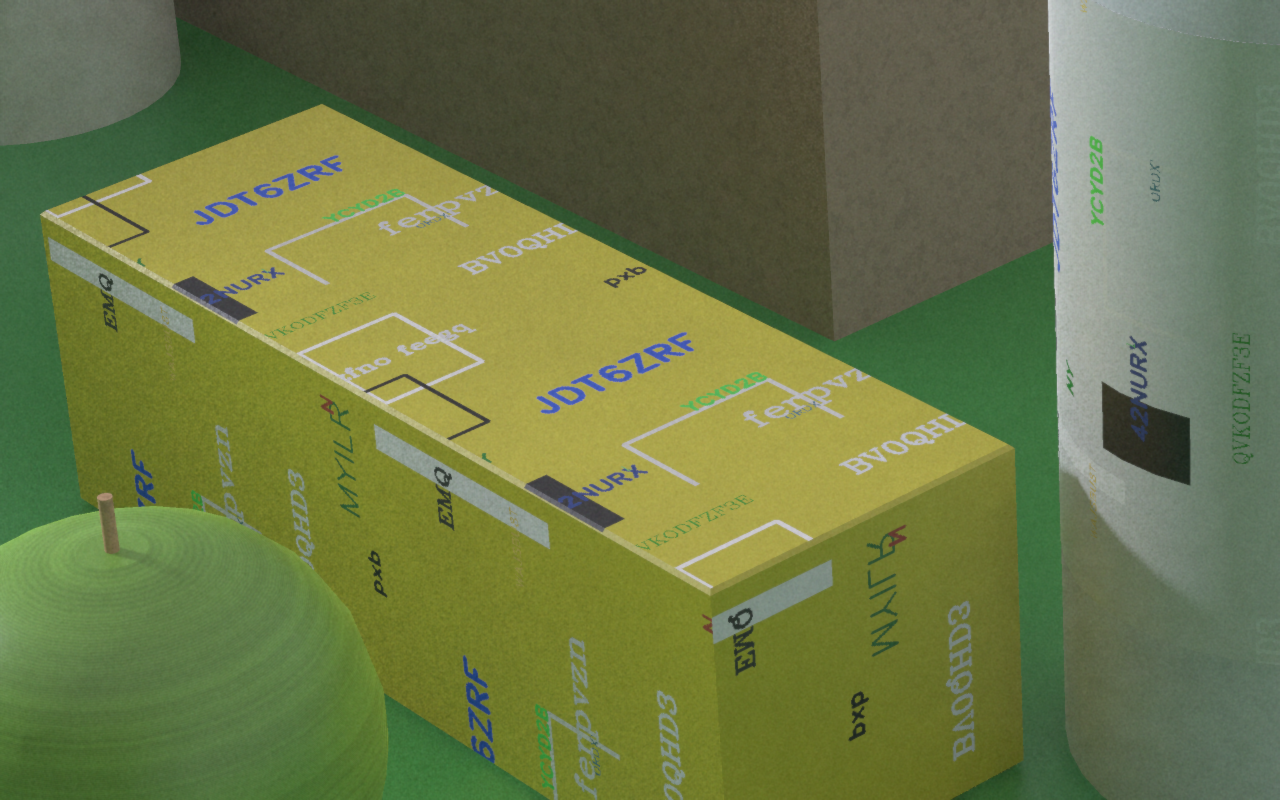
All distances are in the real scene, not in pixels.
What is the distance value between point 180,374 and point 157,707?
0.496 ft

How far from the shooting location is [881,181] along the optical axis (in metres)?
0.947

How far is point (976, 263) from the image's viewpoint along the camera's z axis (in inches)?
38.39

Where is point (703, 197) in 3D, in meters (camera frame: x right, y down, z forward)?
(0.014, -0.044, 0.974)

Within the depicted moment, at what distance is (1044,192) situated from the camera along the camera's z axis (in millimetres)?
982

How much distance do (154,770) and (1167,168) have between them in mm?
190

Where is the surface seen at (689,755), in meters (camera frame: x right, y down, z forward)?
(0.008, 0.061, 0.763)

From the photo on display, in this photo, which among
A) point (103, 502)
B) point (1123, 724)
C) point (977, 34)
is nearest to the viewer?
point (103, 502)

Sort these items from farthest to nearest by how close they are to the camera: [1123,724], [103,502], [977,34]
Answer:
[977,34]
[1123,724]
[103,502]

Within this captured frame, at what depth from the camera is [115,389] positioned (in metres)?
0.885

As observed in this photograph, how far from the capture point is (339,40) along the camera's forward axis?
107.2cm

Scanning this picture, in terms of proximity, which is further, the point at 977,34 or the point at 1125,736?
the point at 977,34

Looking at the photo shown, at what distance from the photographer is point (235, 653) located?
0.728 meters

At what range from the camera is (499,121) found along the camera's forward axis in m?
1.029

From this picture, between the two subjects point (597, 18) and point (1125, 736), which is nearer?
point (1125, 736)

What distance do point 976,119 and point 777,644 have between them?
0.769 ft

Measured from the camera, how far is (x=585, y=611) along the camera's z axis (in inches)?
30.42

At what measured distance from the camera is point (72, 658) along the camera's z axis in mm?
723

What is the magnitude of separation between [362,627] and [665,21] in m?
0.184

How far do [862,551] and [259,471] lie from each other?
0.142 meters

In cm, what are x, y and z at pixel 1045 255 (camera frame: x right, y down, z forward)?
(8.9, -3.2, 98.4)

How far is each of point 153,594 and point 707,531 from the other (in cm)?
9.5
